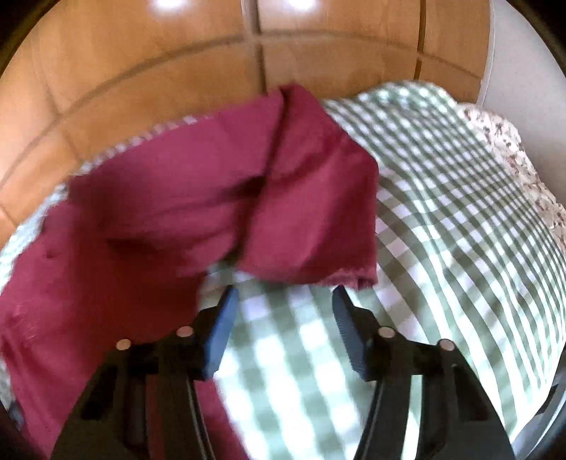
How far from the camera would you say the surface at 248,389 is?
10.6 cm

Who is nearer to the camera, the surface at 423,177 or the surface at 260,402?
The surface at 260,402

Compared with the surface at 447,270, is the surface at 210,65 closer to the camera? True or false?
False

